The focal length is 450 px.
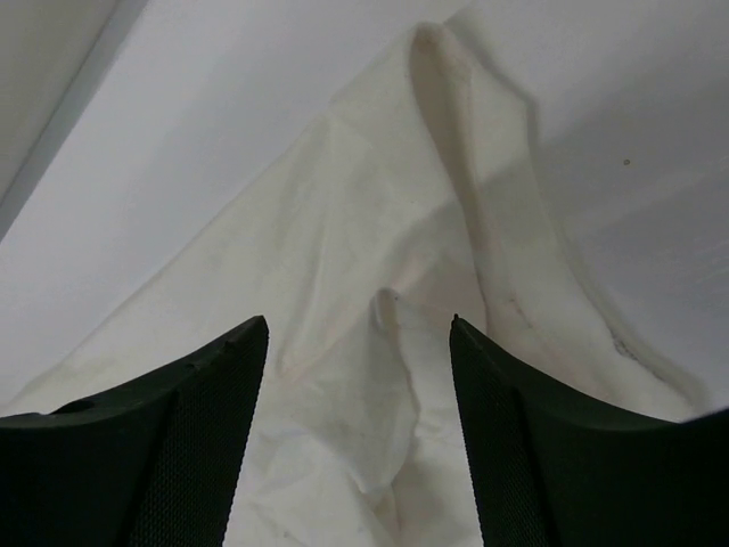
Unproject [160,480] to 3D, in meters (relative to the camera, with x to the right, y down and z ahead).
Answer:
(-0.037, 0.037, 0.077)

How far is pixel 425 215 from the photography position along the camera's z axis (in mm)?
199

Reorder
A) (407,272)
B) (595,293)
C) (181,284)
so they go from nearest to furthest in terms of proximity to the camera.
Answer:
(595,293)
(407,272)
(181,284)

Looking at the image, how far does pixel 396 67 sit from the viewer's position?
7.64 inches

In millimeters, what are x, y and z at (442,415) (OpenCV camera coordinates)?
(29, 62, 191)

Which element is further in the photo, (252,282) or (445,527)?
(252,282)

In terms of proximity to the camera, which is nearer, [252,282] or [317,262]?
[317,262]

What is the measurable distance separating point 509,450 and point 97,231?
336 millimetres

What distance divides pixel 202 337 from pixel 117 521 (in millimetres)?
230

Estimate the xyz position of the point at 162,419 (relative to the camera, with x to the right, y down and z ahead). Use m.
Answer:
(-0.037, 0.026, 0.078)

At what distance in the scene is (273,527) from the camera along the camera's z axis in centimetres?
24.5

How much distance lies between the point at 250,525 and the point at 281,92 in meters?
0.242

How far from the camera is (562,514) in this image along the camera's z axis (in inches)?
2.53

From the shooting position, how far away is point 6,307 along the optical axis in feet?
1.363

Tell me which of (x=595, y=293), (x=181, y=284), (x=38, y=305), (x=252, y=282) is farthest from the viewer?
(x=38, y=305)

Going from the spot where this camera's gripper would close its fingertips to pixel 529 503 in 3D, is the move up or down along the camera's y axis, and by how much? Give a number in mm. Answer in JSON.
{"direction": "down", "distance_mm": 20}

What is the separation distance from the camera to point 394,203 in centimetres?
20.6

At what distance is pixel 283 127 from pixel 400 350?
5.03 inches

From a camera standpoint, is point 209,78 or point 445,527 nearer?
point 445,527

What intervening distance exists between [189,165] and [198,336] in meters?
0.108

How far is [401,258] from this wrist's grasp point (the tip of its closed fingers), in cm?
6.3

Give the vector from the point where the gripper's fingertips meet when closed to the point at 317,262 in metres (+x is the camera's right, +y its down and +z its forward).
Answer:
(-0.024, -0.023, 0.084)

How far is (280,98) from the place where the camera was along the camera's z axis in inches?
8.89

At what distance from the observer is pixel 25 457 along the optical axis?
4.9 centimetres

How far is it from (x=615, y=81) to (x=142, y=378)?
0.570 feet

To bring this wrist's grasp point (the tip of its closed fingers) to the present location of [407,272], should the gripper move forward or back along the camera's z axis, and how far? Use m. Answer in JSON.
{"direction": "forward", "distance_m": 0.052}

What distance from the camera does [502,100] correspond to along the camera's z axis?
0.577 ft
